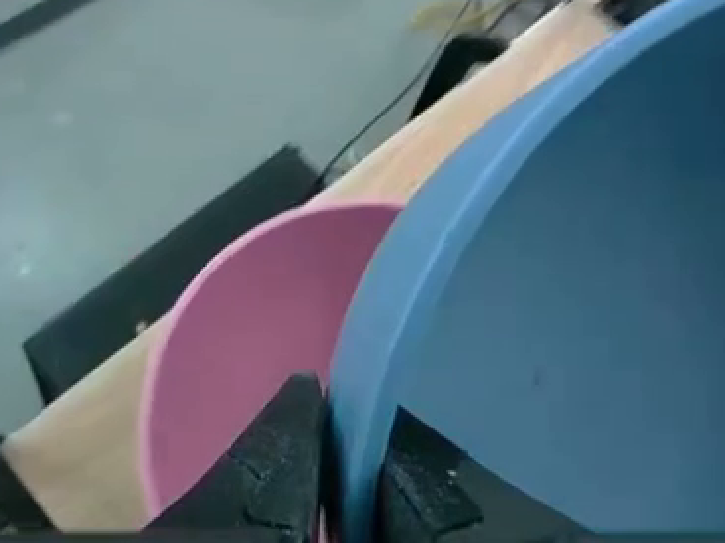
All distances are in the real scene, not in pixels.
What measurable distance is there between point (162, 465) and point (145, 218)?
1295 mm

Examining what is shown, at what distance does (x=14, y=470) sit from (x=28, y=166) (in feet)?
4.340

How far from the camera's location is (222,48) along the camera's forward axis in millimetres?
1592

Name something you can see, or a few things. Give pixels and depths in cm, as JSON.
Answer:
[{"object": "pink bowl", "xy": [245, 340], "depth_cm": 21.1}]

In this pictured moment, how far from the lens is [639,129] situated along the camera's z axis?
4.96 inches

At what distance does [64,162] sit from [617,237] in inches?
57.70

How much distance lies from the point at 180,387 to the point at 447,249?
12.9 centimetres

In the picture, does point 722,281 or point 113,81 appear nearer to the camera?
point 722,281

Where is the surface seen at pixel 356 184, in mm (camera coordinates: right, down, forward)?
(-4, -43, 323)

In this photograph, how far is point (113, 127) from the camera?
1446 mm

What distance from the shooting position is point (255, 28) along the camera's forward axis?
163.7 centimetres

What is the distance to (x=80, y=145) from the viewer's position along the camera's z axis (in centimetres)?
141.0

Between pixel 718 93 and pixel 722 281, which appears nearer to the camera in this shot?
pixel 718 93

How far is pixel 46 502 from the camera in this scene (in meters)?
0.237

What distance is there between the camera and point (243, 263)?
200 millimetres

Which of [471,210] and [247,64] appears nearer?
[471,210]

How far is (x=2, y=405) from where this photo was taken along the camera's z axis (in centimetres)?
116.2

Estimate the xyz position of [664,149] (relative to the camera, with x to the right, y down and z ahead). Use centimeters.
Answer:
(5.6, -2.3, 13.1)
